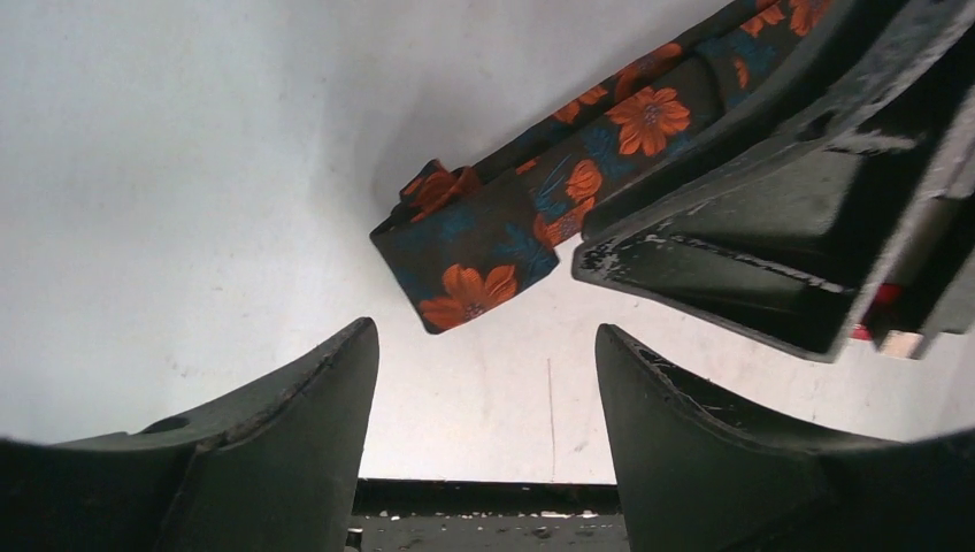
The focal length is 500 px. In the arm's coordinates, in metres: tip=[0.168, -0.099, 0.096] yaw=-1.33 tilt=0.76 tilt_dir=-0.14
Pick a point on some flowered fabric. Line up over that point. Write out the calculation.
Flowered fabric: pixel (478, 223)
Spot straight below the gripper: (439, 298)
Gap right in the picture: about 0.014 m
Gap up in the picture: about 0.029 m
Picture right, in the arm's axes = (cos(yaw), sin(yaw)) = (cos(-1.33), sin(-1.33)) = (0.238, -0.971)
Picture up, in the arm's axes = (-sin(yaw), cos(yaw)) = (0.971, 0.238)
Move = gap right * picture right + gap up * picture up = 0.014 * (0.238, -0.971) + 0.029 * (0.971, 0.238) = (0.031, -0.007) m
New position = tip + move = (0.168, -0.099) + (0.031, -0.007) = (0.199, -0.106) m
Length of the move = sqrt(0.031^2 + (-0.007)^2) = 0.032 m
Lined up before moving (within 0.02 m)? 0.032 >= 0.02, so no
